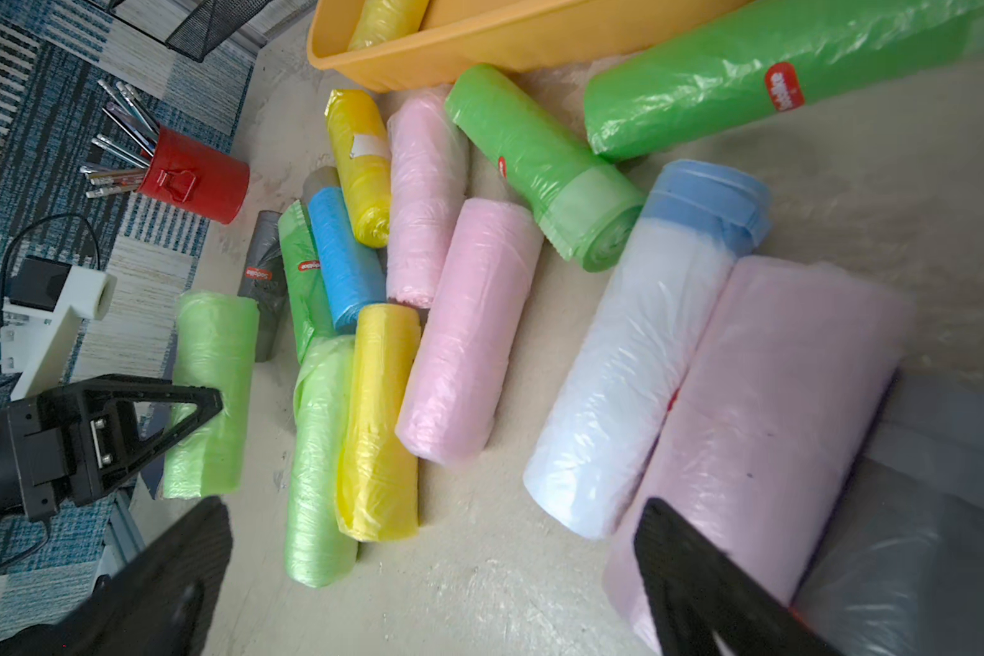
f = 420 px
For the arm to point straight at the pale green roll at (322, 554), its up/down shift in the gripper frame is 17.5 cm down.
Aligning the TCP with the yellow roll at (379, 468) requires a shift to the left.
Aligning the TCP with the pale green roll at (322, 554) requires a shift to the left.
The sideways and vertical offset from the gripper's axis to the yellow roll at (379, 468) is 3.3 cm left and 11.6 cm down.
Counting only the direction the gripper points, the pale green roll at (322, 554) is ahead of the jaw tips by 10.5 cm.
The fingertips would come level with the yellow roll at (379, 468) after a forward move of 11.6 cm.
